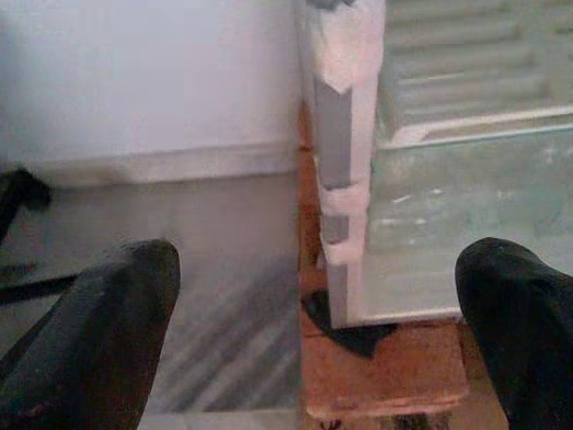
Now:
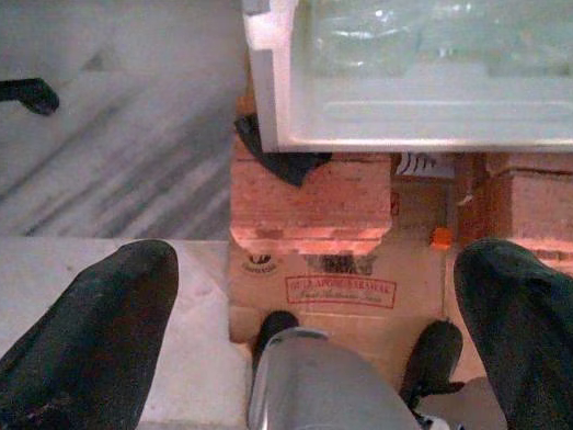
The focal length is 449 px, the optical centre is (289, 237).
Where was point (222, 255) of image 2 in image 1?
[292, 424]
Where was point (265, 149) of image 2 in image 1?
[334, 326]
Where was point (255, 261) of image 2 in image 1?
[326, 428]
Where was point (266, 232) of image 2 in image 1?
[343, 407]
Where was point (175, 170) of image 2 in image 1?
[239, 338]
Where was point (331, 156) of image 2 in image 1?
[397, 326]
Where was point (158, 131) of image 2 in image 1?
[220, 301]
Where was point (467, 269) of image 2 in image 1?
on the gripper
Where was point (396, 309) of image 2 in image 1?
out of view
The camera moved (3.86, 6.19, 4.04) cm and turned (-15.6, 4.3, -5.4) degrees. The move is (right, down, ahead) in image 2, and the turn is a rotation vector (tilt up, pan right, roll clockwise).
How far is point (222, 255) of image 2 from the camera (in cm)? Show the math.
In image 1: (292, 424)
Lens distortion: small
Without the rotation = (292, 424) rotated by (15.6, -4.3, 5.4) degrees = (248, 291)
Shift in y = 291 − 255 = 36 px
Pixels from centre = 291 − 237 = 54 px
Depth = (focal length × move down − pixels from centre × move ahead) ÷ shift = (449 × 6.19 − 54 × 4.04) ÷ 36 = (2779.31 − 218.16) ÷ 36 = 2561.15 ÷ 36 = 71.1 cm
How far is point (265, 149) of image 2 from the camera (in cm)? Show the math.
In image 1: (334, 326)
Lens distortion: small
Without the rotation = (334, 326) rotated by (15.6, -4.3, 5.4) degrees = (297, 205)
Shift in y = 205 − 149 = 56 px
Pixels from centre = 205 − 237 = -32 px
Depth = (focal length × move down − pixels from centre × move ahead) ÷ shift = (449 × 6.19 − (-32) × 4.04) ÷ 56 = (2779.31 − (-129.28)) ÷ 56 = 2908.59 ÷ 56 = 51.9 cm
